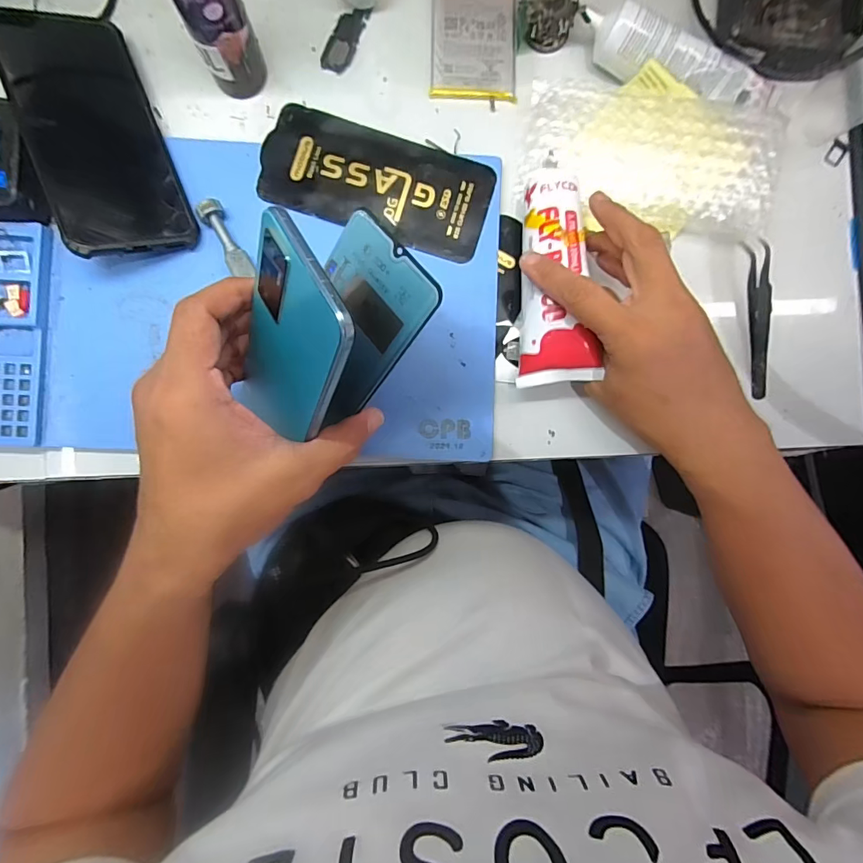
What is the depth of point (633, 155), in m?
0.318
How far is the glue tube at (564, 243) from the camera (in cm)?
30.8
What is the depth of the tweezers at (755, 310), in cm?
34.1
